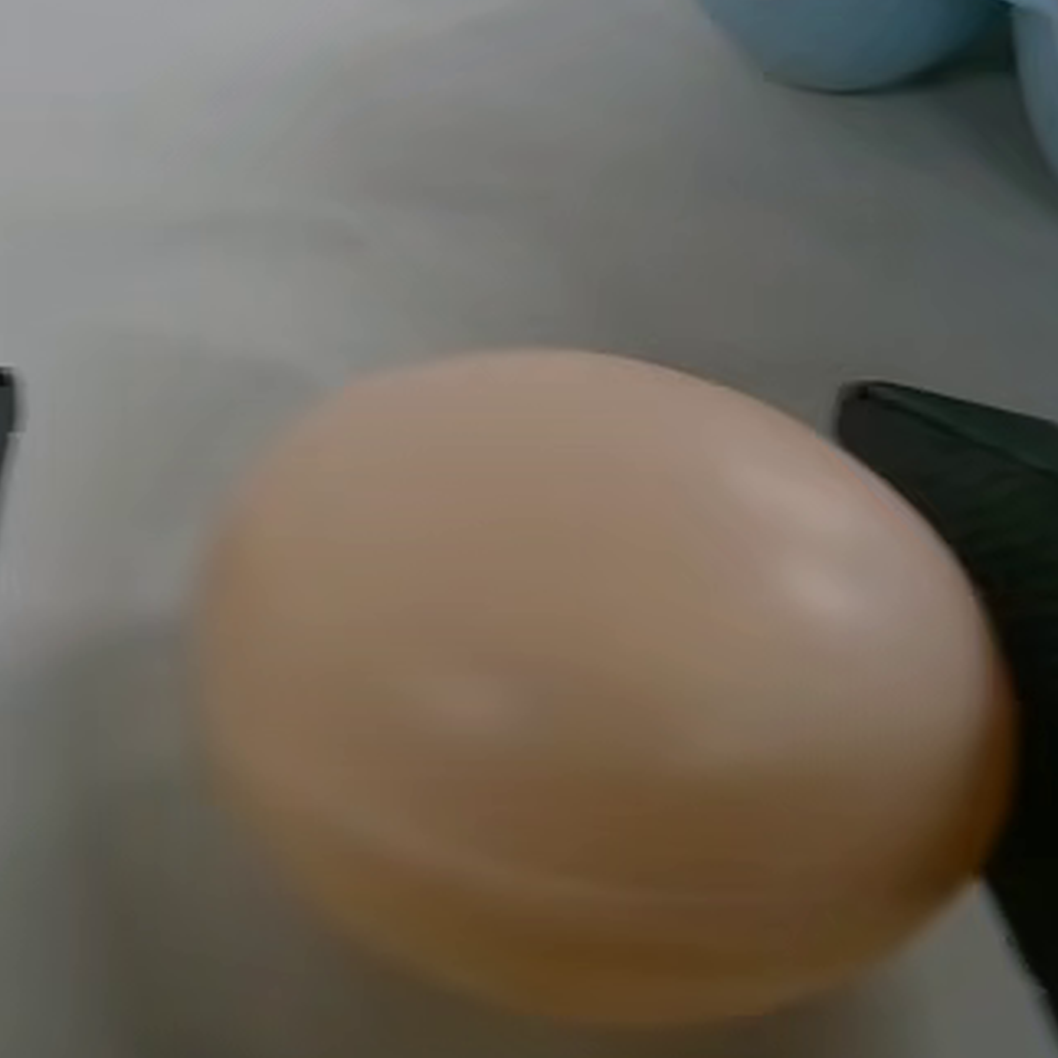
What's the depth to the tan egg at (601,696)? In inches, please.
The tan egg at (601,696) sits about 2.6 in away.
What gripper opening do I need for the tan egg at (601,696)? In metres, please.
I'd say 0.046 m.
